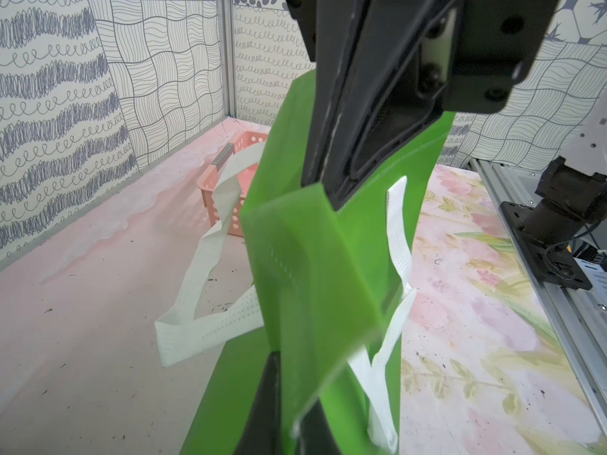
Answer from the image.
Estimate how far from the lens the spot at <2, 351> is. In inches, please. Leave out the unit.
9.6
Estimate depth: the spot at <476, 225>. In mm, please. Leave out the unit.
512
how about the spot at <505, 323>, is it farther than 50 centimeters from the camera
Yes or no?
No.
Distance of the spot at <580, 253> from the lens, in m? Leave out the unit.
0.473
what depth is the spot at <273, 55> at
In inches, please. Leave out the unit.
27.8
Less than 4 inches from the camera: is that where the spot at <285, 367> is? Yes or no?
Yes.
